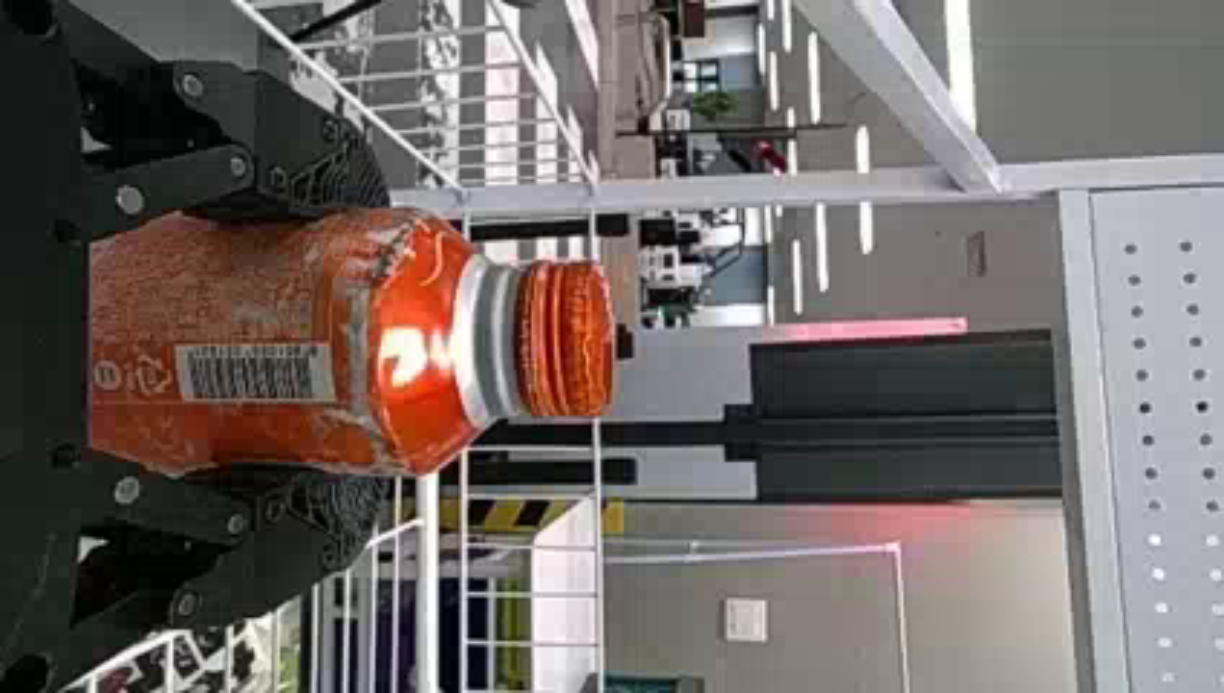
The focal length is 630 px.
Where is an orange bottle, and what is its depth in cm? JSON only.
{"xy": [290, 310], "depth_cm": 12.5}
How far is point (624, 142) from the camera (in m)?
6.523
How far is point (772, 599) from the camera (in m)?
1.864
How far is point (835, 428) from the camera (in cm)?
118.8
